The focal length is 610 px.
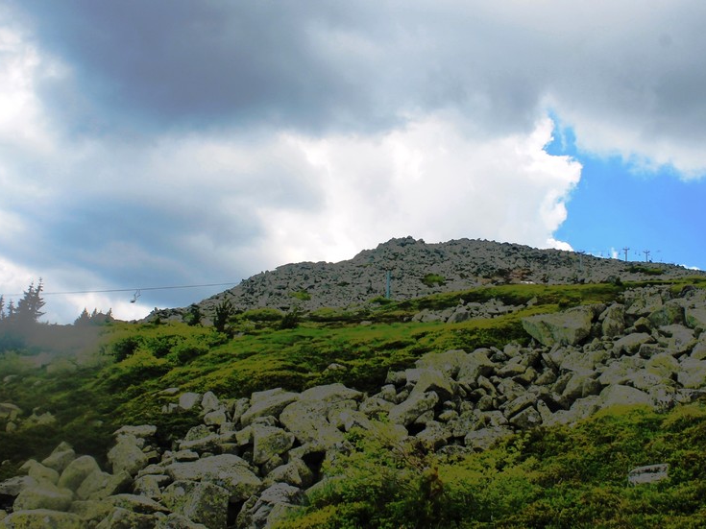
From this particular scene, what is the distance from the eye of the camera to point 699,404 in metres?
13.4

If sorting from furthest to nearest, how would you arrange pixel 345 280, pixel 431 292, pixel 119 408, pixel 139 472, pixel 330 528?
pixel 345 280 > pixel 431 292 > pixel 119 408 > pixel 139 472 > pixel 330 528

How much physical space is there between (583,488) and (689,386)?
6145 millimetres

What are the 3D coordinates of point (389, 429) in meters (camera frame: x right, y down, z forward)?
(0.77, 3.46, 12.80)

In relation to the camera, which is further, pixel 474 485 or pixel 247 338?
pixel 247 338

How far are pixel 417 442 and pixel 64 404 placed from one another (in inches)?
475

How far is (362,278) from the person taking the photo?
7691cm

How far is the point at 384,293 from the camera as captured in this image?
68.2m

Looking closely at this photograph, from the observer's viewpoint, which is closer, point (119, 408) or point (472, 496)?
point (472, 496)

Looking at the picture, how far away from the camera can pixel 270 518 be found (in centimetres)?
1117

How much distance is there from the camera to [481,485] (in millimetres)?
11152

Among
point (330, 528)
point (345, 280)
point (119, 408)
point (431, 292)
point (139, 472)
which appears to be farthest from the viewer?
point (345, 280)

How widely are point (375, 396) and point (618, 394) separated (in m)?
6.70

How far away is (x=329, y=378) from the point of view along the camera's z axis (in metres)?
20.4

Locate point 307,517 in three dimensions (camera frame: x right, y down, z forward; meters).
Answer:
(-0.77, 4.38, 10.64)

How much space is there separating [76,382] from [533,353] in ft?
54.2

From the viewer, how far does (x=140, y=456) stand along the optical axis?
48.1 feet

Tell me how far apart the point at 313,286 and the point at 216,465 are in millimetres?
61190

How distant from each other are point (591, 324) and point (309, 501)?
13.7m

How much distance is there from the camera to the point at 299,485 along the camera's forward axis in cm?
1278

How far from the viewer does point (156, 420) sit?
17.7 metres

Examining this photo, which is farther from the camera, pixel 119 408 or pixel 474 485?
pixel 119 408

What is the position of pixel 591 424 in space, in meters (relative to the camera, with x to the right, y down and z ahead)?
(5.32, 3.59, 13.45)
